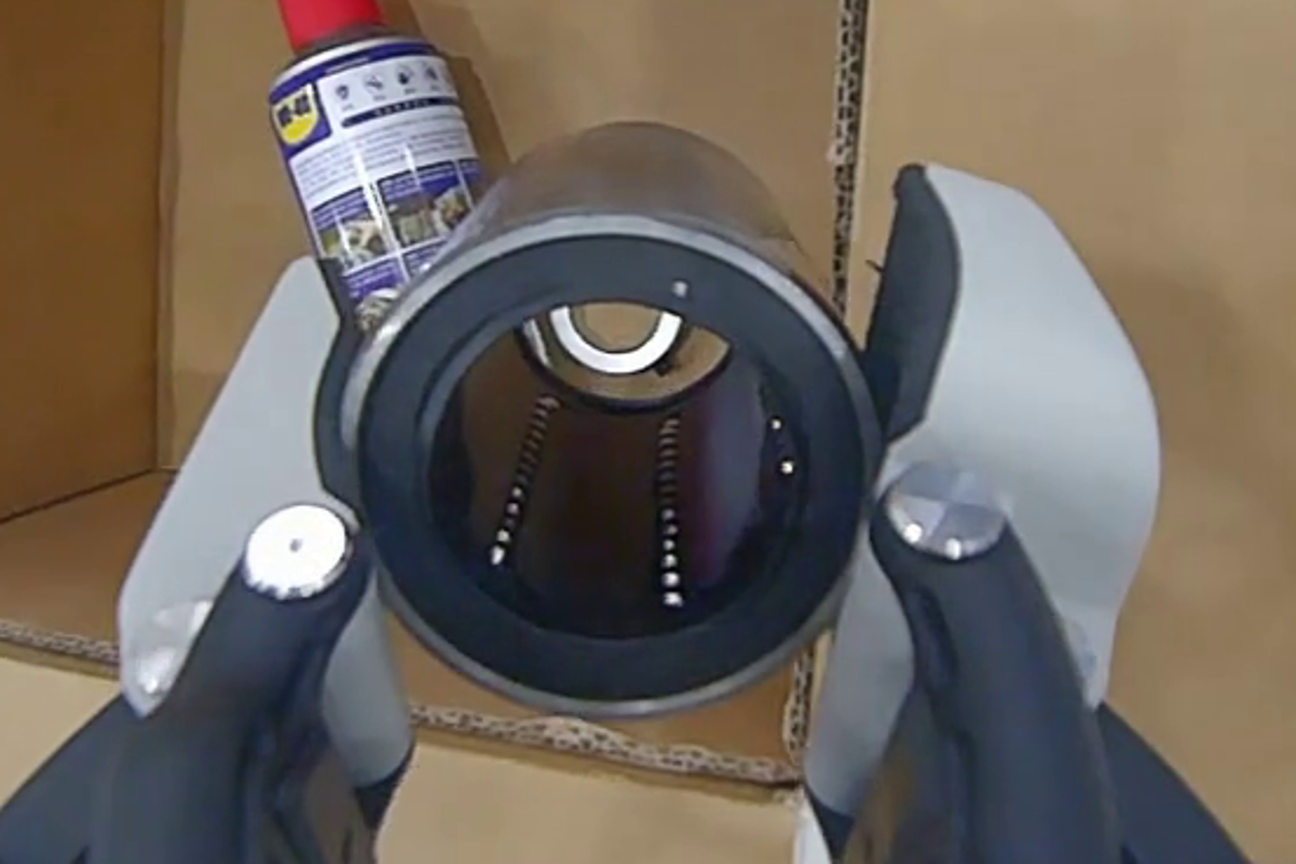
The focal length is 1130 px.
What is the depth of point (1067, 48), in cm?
19.7
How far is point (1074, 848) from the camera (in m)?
0.067
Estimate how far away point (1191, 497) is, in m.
0.183
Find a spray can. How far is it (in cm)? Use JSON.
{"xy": [373, 139], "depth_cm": 36.9}
